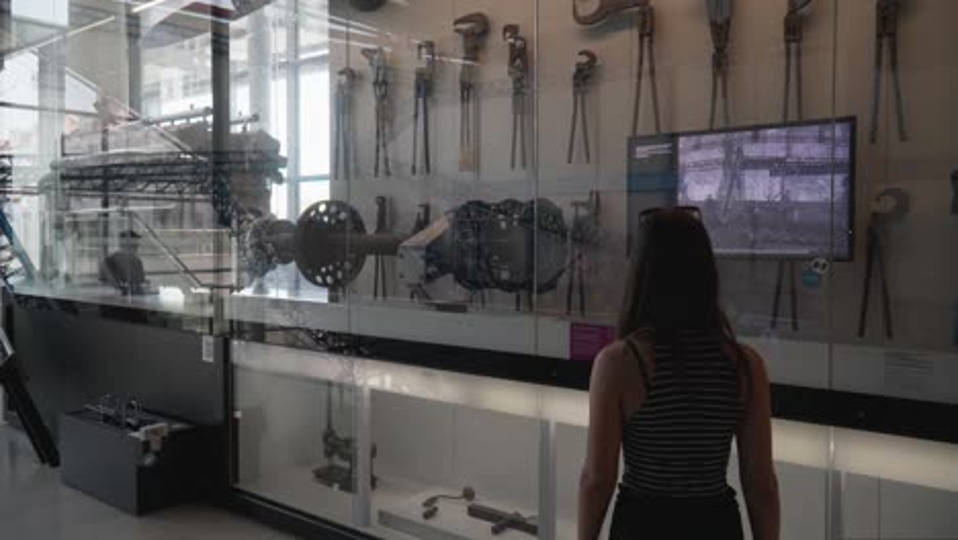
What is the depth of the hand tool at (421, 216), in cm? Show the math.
Edge pixels: (424, 202), (417, 232)
Actual size parallel to the image plane ≈ 14.5 cm
Size in pixels = √((424 - 417)² + (232 - 202)²) = 31 px
Focal length ≈ 770 px
Distance = focal length × actual size / size in pixels = 770 × 14.5 / 31 = 360.2 cm
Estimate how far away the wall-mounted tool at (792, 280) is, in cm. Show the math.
Edge pixels: (783, 258), (776, 328)
Actual size parallel to the image plane ≈ 22.8 cm
Size in pixels = √((783 - 776)² + (328 - 258)²) = 70 px
Distance = focal length × actual size / size in pixels = 770 × 22.8 / 70 = 250.8 cm
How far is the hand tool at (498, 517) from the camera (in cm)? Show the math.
Edge pixels: (467, 514), (538, 530)
Actual size parallel to the image plane ≈ 29.6 cm
Size in pixels = √((538 - 467)² + (530 - 514)²) = 73 px
Distance = focal length × actual size / size in pixels = 770 × 29.6 / 73 = 312.2 cm
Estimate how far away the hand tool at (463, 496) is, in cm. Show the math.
Edge pixels: (421, 513), (475, 491)
Actual size parallel to the image plane ≈ 25.3 cm
Size in pixels = √((475 - 421)² + (513 - 491)²) = 58 px
Distance = focal length × actual size / size in pixels = 770 × 25.3 / 58 = 335.9 cm
